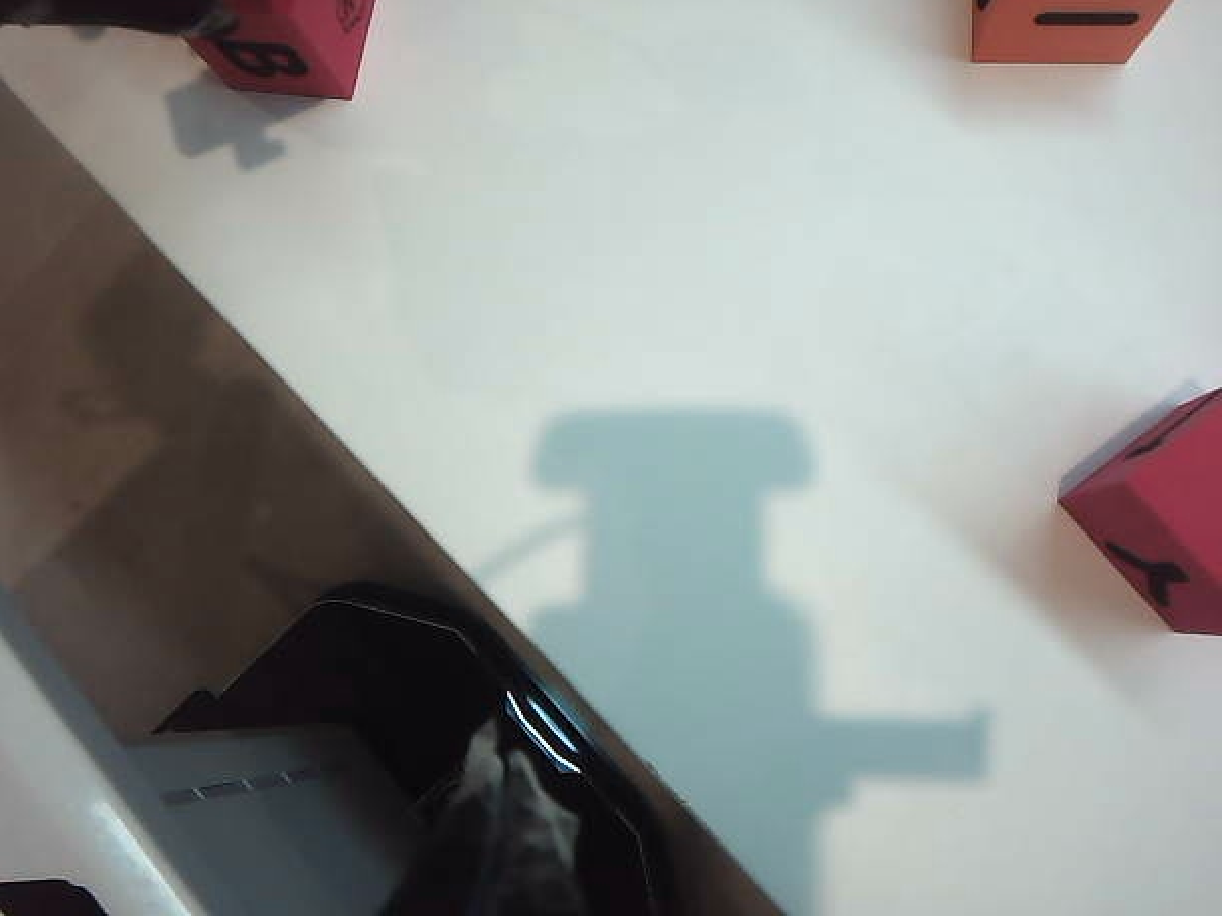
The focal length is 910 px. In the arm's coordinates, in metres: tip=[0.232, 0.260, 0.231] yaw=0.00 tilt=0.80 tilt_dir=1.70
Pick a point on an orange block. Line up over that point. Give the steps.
Orange block: at (1049, 5)
Spot straight below the gripper: (647, 697)
Error right in the image ~ 0.125 m
Error up in the image ~ 0.210 m
Image right, in the arm's axes = (cos(yaw), sin(yaw)) = (cos(0.00), sin(0.00)) = (1.000, 0.000)
Image up, in the arm's axes = (-sin(yaw), cos(yaw)) = (0.000, 1.000)
Move = error right * image right + error up * image up = 0.125 * (1.000, 0.000) + 0.210 * (0.000, 1.000) = (0.125, 0.210) m
Goal = tip + move = (0.232, 0.260) + (0.125, 0.210) = (0.357, 0.470) m
Distance to move = sqrt(0.125**2 + 0.210**2) = 0.244 m
Lined up before the move (within 0.02 m)? 0.244 >= 0.02, so no
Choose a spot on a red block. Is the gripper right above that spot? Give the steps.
Red block: at (1148, 508)
Spot straight below the gripper: (647, 697)
Error right in the image ~ 0.133 m
Error up in the image ~ 0.053 m
Image right, in the arm's axes = (cos(yaw), sin(yaw)) = (cos(0.00), sin(0.00)) = (1.000, 0.000)
Image up, in the arm's axes = (-sin(yaw), cos(yaw)) = (0.000, 1.000)
Move = error right * image right + error up * image up = 0.133 * (1.000, 0.000) + 0.053 * (0.000, 1.000) = (0.133, 0.053) m
Goal = tip + move = (0.232, 0.260) + (0.133, 0.053) = (0.365, 0.313) m
Distance to move = sqrt(0.133**2 + 0.053**2) = 0.143 m
Lined up (within 0.02 m)? 0.143 >= 0.02, so no
